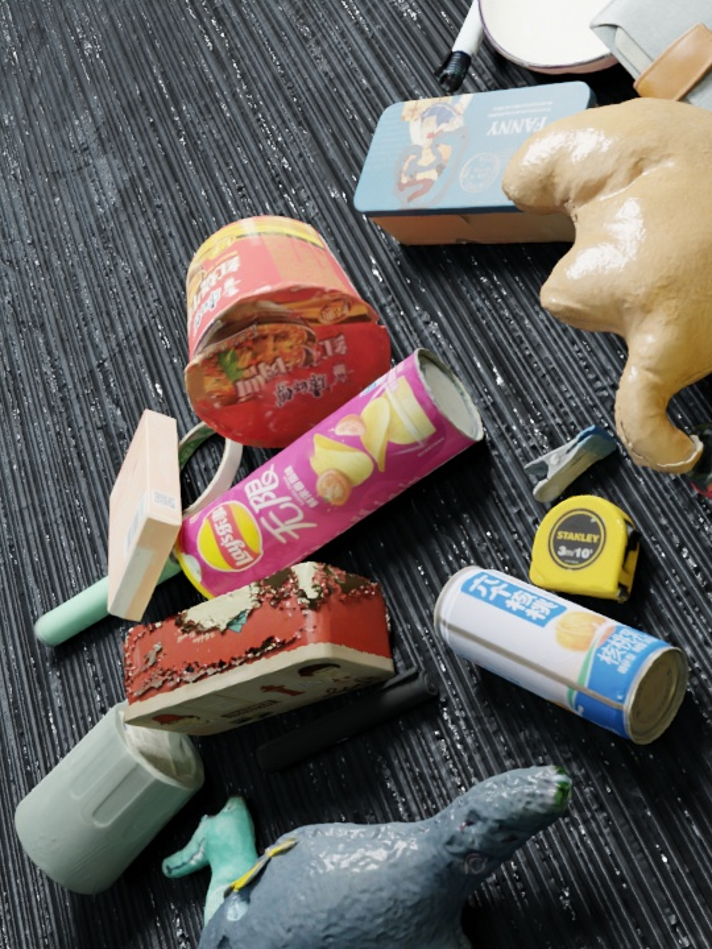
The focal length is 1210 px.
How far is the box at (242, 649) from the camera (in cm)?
76.8
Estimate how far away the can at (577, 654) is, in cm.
65.4
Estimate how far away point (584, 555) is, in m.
0.661
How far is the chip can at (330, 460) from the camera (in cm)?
78.7
